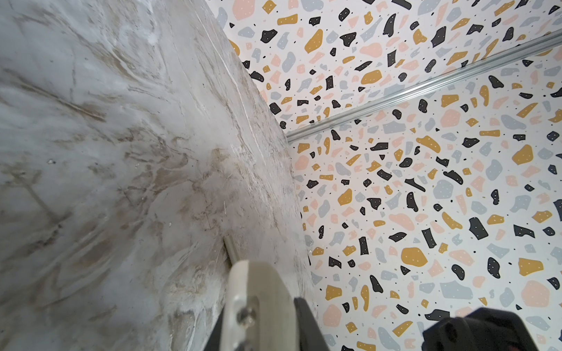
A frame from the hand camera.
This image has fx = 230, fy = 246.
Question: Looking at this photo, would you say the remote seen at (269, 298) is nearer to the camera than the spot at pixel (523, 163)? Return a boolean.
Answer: true

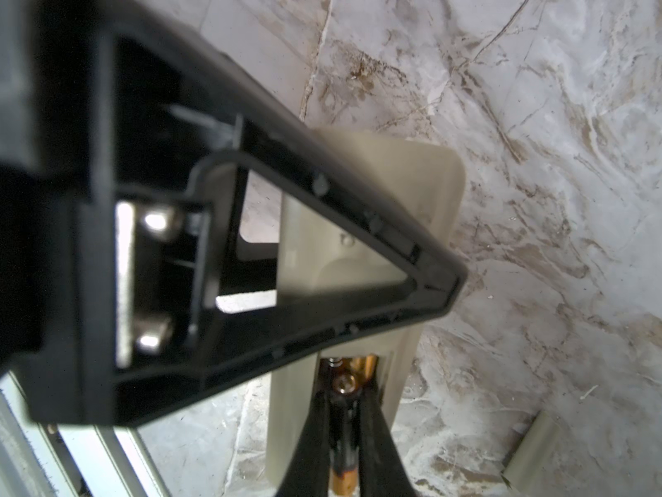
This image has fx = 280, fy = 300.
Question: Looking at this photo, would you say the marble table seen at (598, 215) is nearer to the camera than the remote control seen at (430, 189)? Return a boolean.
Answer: false

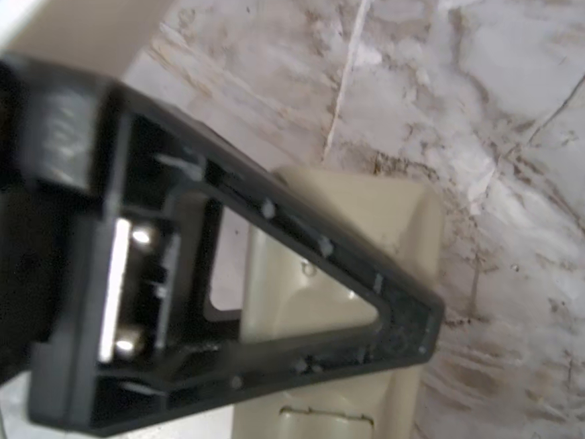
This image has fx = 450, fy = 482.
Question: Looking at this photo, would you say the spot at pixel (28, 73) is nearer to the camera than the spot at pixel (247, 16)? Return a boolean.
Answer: true

